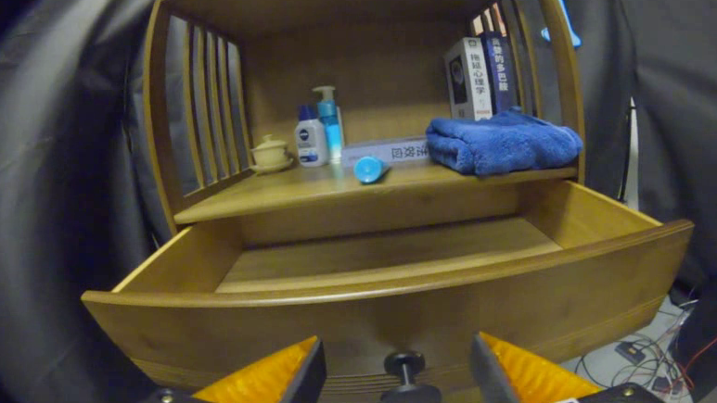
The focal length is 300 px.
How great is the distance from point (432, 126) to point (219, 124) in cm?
38.0

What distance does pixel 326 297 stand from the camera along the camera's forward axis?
0.521 feet

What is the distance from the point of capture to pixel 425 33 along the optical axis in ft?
1.951

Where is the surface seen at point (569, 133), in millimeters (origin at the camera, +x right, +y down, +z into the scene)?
(255, -105, 304)

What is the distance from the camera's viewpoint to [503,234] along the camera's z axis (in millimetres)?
420

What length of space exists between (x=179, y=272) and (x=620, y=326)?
472 millimetres

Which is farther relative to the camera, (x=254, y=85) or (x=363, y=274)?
(x=254, y=85)

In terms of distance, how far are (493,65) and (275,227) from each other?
1.623ft

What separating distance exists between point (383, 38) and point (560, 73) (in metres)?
0.427

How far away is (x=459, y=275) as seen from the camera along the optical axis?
15.9cm

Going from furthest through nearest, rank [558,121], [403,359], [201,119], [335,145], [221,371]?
[335,145]
[201,119]
[558,121]
[221,371]
[403,359]

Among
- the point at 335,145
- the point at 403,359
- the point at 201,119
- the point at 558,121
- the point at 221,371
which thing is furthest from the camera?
the point at 335,145

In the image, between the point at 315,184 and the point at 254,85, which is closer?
the point at 315,184

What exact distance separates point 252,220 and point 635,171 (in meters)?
1.317

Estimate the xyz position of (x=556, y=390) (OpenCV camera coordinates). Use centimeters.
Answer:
(6.6, 7.4, 6.8)

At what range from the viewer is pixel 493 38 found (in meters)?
0.432

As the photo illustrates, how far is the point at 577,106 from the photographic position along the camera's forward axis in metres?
0.295

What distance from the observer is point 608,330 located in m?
0.172

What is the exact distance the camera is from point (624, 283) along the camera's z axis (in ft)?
0.517

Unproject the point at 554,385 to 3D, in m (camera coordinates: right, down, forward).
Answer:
(0.068, 0.075, 0.071)

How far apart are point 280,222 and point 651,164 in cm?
123.4

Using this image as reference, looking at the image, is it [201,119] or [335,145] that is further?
[335,145]

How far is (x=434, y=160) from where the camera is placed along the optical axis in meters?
0.464
